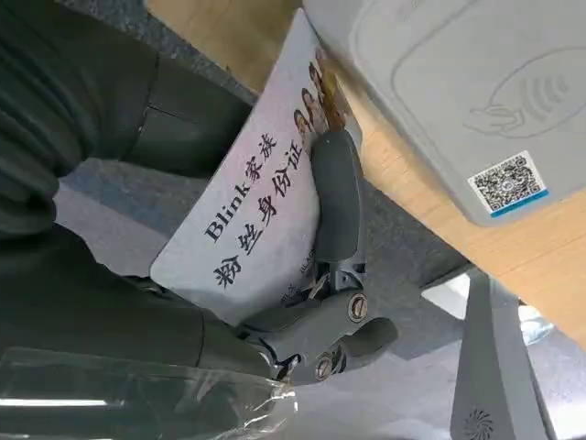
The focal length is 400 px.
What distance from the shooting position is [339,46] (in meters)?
0.12

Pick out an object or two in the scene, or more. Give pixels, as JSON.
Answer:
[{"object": "card", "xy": [255, 215]}]

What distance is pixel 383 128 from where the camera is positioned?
0.555 ft

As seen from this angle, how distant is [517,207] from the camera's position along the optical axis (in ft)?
0.50

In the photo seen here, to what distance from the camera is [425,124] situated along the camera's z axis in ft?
0.41
